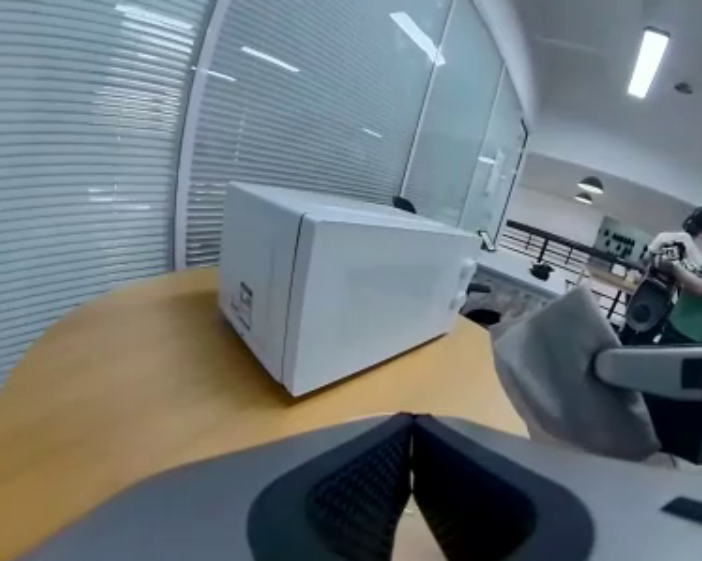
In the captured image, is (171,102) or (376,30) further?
(376,30)

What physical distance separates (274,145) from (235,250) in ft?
1.858

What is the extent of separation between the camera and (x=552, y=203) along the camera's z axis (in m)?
4.127

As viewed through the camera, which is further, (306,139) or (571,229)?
(571,229)

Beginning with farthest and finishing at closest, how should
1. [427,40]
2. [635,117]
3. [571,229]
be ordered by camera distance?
[571,229], [635,117], [427,40]

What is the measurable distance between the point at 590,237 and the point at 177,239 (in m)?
5.560

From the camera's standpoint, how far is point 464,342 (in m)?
0.650

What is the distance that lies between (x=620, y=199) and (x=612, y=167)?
86.1 centimetres

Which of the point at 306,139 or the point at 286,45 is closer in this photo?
the point at 286,45

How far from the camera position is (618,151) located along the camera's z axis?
8.915 ft

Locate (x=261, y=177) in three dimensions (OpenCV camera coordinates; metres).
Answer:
(-0.290, -0.325, 0.880)

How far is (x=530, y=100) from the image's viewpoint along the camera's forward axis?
2711 millimetres

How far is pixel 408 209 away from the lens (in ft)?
4.341

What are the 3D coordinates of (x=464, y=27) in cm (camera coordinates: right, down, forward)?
(62.0, -156.7, 129.2)

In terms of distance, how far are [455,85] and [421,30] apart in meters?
0.517

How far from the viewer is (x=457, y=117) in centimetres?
165.4

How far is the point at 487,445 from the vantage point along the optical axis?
2.86 inches

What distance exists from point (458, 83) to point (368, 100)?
2.945ft

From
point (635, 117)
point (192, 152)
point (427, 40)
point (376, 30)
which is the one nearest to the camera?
point (192, 152)

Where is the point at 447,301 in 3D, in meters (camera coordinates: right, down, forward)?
(0.207, 0.045, 0.583)

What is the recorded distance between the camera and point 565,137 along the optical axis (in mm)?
3142

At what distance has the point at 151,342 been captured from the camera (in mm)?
447

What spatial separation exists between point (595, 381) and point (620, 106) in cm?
493.4
